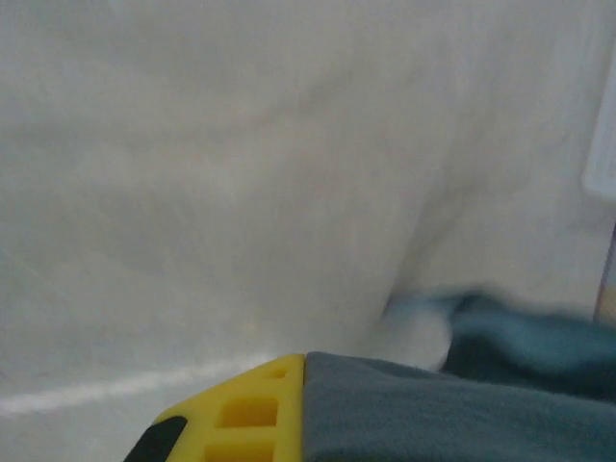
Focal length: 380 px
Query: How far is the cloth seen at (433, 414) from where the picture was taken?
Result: about 2.5 in
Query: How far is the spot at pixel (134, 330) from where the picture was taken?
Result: about 8.3 in
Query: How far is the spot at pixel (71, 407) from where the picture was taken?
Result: about 7.8 in
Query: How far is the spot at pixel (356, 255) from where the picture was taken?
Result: about 11.6 in
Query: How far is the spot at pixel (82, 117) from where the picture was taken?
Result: about 7.1 in
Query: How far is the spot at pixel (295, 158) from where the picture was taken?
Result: about 9.9 in
